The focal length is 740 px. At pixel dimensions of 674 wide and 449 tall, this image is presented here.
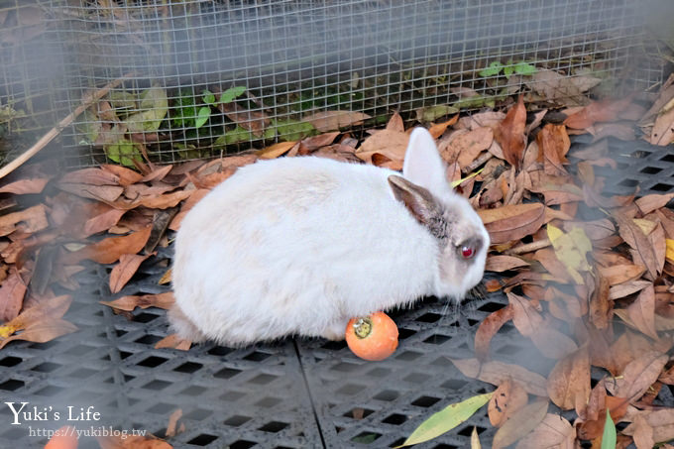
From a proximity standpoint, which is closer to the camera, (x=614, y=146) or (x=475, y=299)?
(x=475, y=299)

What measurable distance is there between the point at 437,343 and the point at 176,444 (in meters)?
0.83

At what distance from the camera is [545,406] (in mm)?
2062

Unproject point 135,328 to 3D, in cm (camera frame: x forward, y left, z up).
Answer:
(236, 64, -33)

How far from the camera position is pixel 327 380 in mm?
2172

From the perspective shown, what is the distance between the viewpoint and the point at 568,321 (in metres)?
2.30

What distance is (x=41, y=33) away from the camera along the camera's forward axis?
2.66 m

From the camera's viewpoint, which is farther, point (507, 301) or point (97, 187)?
point (97, 187)

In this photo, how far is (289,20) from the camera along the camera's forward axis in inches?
111

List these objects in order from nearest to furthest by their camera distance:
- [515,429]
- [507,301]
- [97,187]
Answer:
[515,429]
[507,301]
[97,187]

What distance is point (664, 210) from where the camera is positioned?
2.64 meters

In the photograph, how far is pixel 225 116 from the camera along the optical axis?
302 centimetres

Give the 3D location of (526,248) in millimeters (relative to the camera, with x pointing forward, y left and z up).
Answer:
(2553, -652, -82)

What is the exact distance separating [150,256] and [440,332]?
105 cm

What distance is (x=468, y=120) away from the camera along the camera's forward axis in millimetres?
3121

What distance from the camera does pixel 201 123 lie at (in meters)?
2.93

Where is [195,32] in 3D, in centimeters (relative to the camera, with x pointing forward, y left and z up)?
(276, 52, 71)

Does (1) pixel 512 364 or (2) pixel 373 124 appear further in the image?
(2) pixel 373 124

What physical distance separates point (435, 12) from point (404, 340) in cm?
136

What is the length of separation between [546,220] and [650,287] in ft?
1.40

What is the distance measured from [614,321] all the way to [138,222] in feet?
5.54

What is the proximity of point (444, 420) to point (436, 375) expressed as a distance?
0.17m

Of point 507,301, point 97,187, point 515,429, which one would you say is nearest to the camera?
point 515,429
